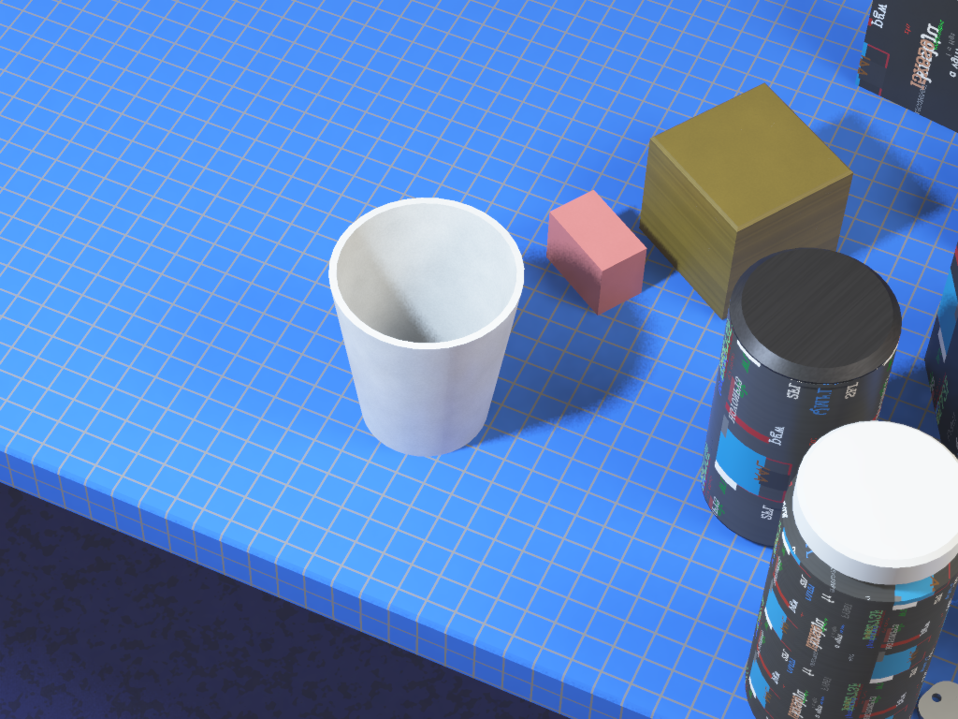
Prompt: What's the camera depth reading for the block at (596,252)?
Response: about 41.6in

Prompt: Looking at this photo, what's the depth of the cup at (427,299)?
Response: about 40.6in

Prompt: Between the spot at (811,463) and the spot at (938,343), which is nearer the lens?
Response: the spot at (811,463)

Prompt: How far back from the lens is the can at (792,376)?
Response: about 35.8in

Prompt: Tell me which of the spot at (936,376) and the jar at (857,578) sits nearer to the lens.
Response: the jar at (857,578)

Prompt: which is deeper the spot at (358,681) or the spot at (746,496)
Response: the spot at (358,681)

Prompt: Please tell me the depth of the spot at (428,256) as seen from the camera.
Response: about 39.9in

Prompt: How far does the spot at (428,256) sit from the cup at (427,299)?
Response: about 1.0in

